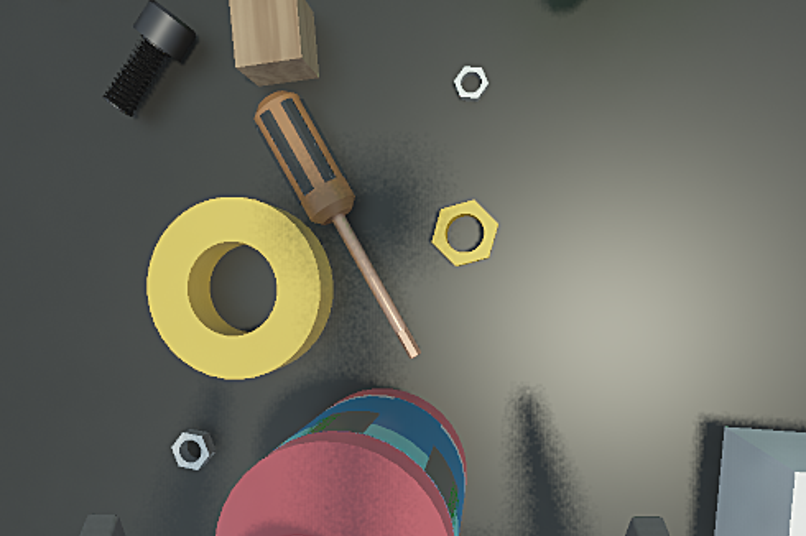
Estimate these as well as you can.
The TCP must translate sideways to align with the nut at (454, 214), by 2.6 centimeters to the right.
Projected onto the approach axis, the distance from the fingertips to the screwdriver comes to 12.6 centimeters.
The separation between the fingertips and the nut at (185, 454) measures 14.3 centimeters.
